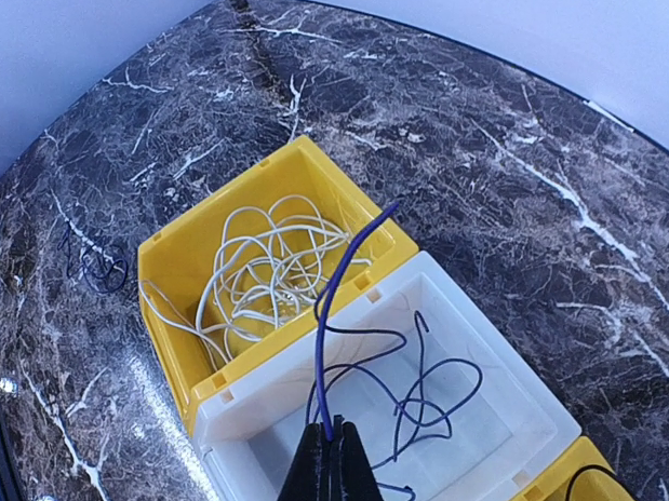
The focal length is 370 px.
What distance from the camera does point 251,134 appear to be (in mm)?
381

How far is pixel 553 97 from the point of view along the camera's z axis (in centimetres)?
32.1

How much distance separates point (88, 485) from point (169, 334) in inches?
6.87

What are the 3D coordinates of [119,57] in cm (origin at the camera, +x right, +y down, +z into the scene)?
(-47.1, -42.5, 64.4)

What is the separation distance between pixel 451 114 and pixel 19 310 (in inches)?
21.50

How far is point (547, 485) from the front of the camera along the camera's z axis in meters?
0.117

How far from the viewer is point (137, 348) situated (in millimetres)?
281

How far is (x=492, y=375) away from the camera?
161 millimetres

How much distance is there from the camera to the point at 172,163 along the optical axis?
389 millimetres

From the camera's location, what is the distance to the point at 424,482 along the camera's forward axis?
19.1cm

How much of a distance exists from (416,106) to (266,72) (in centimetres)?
21.2

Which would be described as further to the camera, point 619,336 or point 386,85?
point 386,85

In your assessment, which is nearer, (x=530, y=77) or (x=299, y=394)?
(x=299, y=394)

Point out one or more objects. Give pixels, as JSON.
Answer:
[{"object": "small loose blue cable", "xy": [101, 273]}, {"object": "dark blue cable", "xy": [321, 374]}]

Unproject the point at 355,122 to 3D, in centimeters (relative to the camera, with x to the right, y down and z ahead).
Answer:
(2.1, -12.8, 35.5)

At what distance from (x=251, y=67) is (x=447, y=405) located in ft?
1.522

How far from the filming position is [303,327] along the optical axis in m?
0.179

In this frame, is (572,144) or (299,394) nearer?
(299,394)
